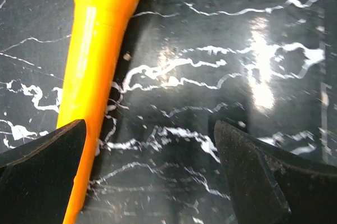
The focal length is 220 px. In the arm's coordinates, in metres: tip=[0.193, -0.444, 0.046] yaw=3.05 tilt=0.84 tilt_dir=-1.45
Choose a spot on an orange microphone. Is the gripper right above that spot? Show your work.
Orange microphone: at (98, 46)
Going straight down, the gripper lands at: (158, 119)
Gap right in the image ~ -0.035 m
Gap up in the image ~ 0.053 m
Image right, in the arm's axes = (cos(yaw), sin(yaw)) = (cos(3.05), sin(3.05)) = (-0.996, 0.091)
Image up, in the arm's axes = (-sin(yaw), cos(yaw)) = (-0.091, -0.996)
Move = gap right * image right + gap up * image up = -0.035 * (-0.996, 0.091) + 0.053 * (-0.091, -0.996) = (0.030, -0.056) m
Goal = tip + move = (0.193, -0.444) + (0.030, -0.056) = (0.223, -0.500) m
Length of the move = sqrt(0.030**2 + (-0.056)**2) = 0.064 m
Lined up (within 0.02 m)? 0.064 >= 0.02, so no
